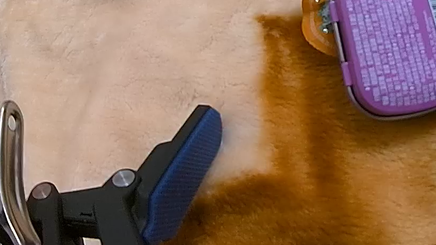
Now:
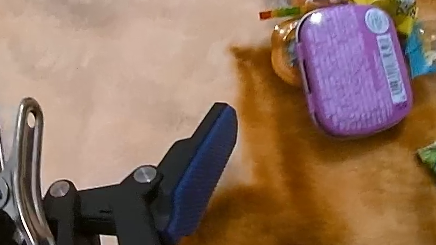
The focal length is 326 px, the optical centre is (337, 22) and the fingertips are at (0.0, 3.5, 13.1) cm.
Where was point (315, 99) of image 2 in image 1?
[352, 67]
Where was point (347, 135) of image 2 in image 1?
[392, 113]
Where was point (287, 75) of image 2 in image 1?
[321, 43]
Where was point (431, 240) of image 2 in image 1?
out of view
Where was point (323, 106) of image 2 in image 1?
[361, 75]
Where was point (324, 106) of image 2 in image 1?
[363, 75]
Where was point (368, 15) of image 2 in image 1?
out of view
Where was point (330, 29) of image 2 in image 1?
out of view
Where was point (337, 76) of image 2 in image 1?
[380, 39]
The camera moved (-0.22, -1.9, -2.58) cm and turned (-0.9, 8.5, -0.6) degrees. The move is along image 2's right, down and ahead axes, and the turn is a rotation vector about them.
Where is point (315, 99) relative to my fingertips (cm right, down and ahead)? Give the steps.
In image 1: (352, 67)
Lens distortion: small
With the camera's turn undone = (352, 67) rotated by (0.9, -8.5, 0.6) degrees = (303, 62)
Shift in y = 62 - 99 = -37 px
Pixels from centre = 62 - 22 = 40 px
Depth = (focal length × move down - pixels from centre × move ahead) / shift = (326 × (-1.9) - 40 × (-2.58)) / (-37) = (-619.4 - (-103.2)) / (-37) = -516.2 / (-37) = 14.0 cm
Right of the camera = (x - centre x) × depth / focal length = (315 - 337) × 14.0 / 326 = -0.9 cm
Down from the camera = (y - centre y) × depth / focal length = (99 - 22) × 14.0 / 326 = 3.3 cm
Offset = (right, down, depth) - fingertips = (-0.9, 3.3, 14.0) - (0.0, 3.5, 13.1) = (-0.9, -0.2, 0.9) cm
Between the fingers? maybe
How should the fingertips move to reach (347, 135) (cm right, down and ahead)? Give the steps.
In image 1: (392, 113)
Lens distortion: too large to triangulate
Depth ≈ 13.1 cm
Right of the camera ≈ 0.4 cm
Down from the camera ≈ 4.7 cm
Offset = (right, down, depth) - fingertips = (0.4, 4.7, 13.1) - (0.0, 3.5, 13.1) = (0.4, 1.2, 0.0) cm
Between the fingers? maybe
